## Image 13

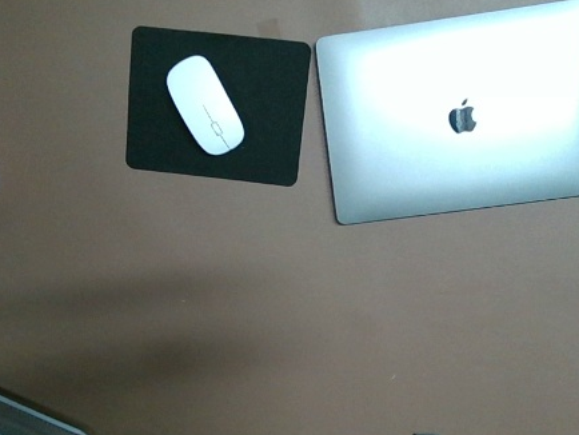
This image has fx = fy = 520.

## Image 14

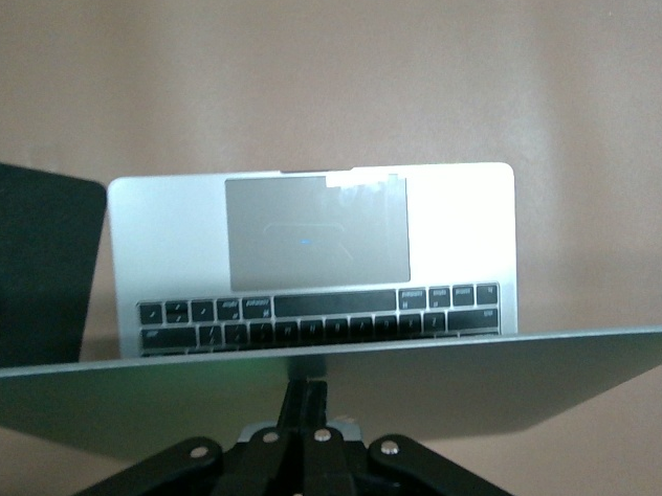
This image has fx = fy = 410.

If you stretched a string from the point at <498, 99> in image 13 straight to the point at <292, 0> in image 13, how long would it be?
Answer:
The vector from the point at <498, 99> in image 13 to the point at <292, 0> in image 13 has a length of 0.252 meters.
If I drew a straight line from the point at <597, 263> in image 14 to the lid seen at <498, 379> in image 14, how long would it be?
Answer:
The distance of the point at <597, 263> in image 14 from the lid seen at <498, 379> in image 14 is about 0.190 meters.
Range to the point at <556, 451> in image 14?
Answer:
Along the camera's viewing axis, the point at <556, 451> in image 14 is 0.324 meters out.
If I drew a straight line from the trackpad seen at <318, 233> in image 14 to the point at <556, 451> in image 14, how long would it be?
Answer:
The direct distance between the trackpad seen at <318, 233> in image 14 and the point at <556, 451> in image 14 works out to 0.261 meters.
